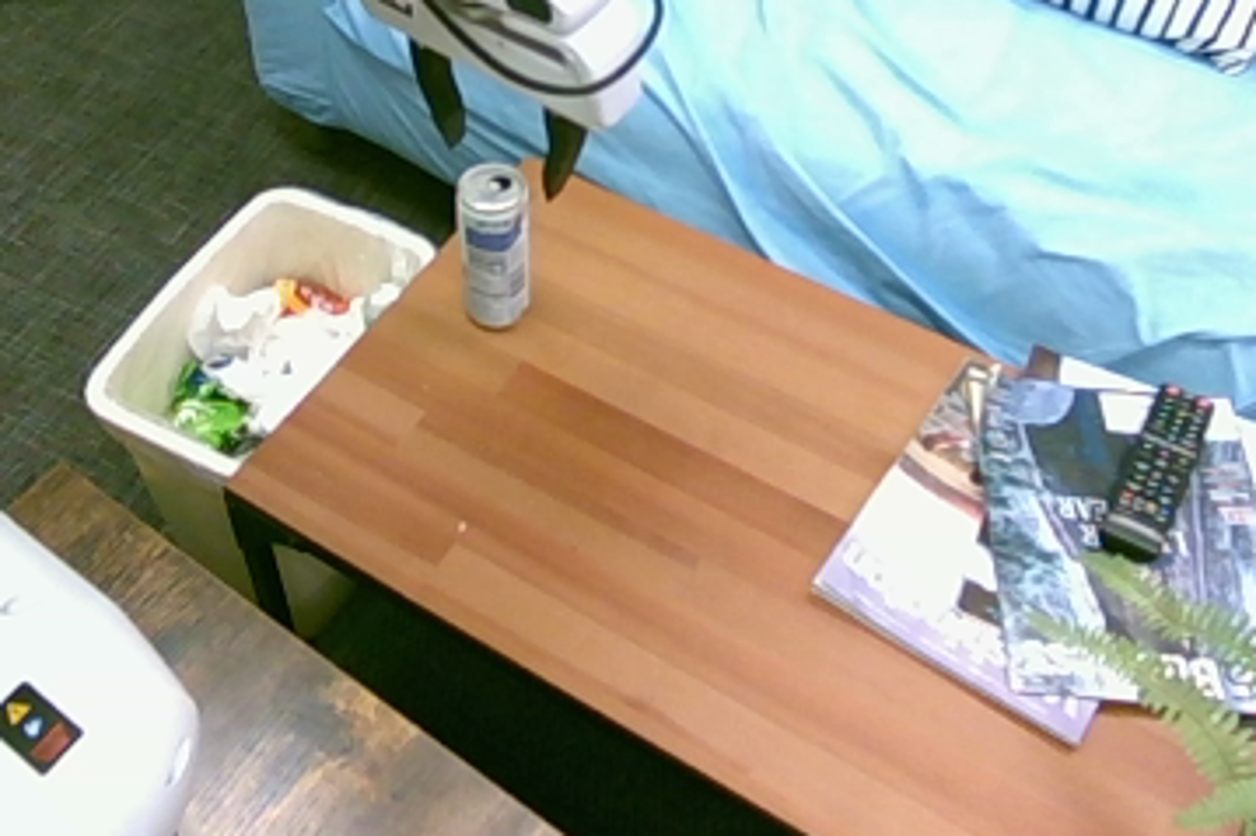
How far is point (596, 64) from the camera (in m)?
0.762
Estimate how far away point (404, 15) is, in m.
0.867
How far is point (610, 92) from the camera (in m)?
0.779
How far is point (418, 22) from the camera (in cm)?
86.1
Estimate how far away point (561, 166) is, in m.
0.871
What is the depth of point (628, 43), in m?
0.775
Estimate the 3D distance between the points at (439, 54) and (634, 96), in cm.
14.5
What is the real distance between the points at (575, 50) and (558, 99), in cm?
5.7
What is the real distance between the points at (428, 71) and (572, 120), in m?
0.120
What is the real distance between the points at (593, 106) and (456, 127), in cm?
16.2
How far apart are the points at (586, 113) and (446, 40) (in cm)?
10.8
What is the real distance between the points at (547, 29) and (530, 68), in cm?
5.3
